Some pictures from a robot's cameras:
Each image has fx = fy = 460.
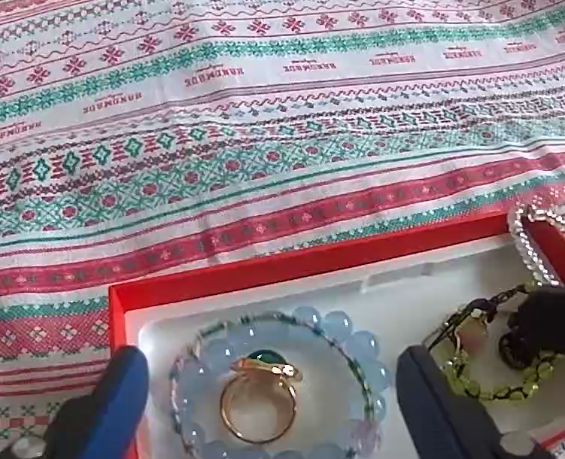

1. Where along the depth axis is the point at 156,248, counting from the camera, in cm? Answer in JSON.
{"estimate_cm": 21.0}
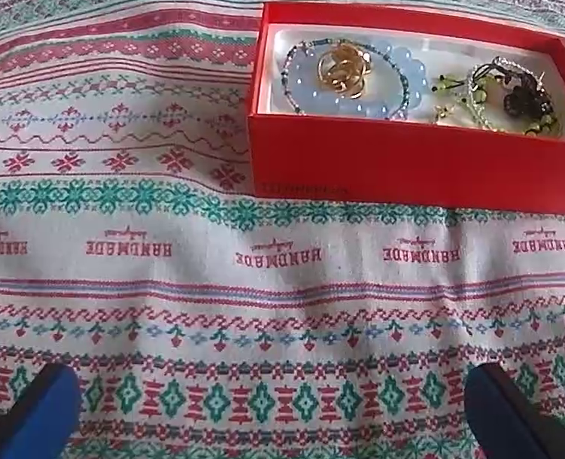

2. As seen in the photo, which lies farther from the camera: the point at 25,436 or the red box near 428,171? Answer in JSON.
{"estimate": "red box near 428,171"}
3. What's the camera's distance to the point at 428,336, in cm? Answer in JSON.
{"estimate_cm": 19.0}
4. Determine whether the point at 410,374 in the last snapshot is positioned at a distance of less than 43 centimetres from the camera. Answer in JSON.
{"estimate": true}
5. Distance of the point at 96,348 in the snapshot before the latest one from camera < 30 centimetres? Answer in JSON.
{"estimate": true}
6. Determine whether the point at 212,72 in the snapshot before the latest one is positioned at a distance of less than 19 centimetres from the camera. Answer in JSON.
{"estimate": false}
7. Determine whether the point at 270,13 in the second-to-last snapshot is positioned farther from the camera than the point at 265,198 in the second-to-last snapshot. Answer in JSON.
{"estimate": true}
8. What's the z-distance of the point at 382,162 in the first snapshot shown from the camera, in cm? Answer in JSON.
{"estimate_cm": 25.1}
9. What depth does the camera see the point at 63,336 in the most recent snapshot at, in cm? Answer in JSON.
{"estimate_cm": 18.3}
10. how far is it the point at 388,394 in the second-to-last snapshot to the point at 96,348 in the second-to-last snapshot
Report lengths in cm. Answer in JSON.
{"estimate_cm": 12.2}
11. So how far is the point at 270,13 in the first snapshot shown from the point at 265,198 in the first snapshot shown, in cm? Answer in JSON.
{"estimate_cm": 18.9}
